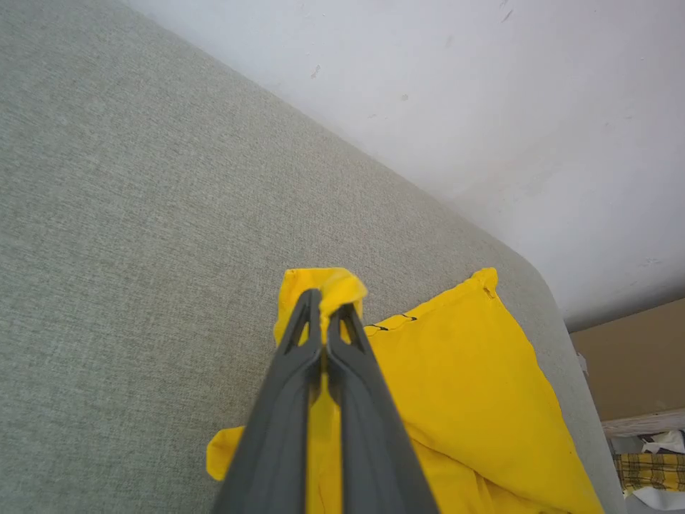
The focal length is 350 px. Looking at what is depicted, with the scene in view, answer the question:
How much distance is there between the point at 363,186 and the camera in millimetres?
386

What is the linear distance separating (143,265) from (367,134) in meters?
0.450

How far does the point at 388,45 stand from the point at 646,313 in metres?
0.919

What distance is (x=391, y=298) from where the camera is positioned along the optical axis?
0.311m

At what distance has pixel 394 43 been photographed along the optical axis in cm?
45.2

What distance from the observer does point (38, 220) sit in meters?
0.174

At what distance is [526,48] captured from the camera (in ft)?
1.475

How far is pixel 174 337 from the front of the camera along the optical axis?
0.189 metres

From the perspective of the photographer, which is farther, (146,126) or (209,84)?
(209,84)

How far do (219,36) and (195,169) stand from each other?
30.9 cm

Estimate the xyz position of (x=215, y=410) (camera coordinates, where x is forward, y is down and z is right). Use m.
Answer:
(0.189, 0.082, -0.067)

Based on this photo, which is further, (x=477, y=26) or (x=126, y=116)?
(x=477, y=26)

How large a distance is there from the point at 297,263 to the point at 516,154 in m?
0.494

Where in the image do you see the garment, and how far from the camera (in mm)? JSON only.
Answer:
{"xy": [467, 386], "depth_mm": 303}

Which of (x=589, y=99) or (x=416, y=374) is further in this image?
(x=589, y=99)

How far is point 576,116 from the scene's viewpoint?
20.86 inches

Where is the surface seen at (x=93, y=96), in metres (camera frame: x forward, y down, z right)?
(0.230, -0.108, -0.168)

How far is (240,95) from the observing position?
341 mm
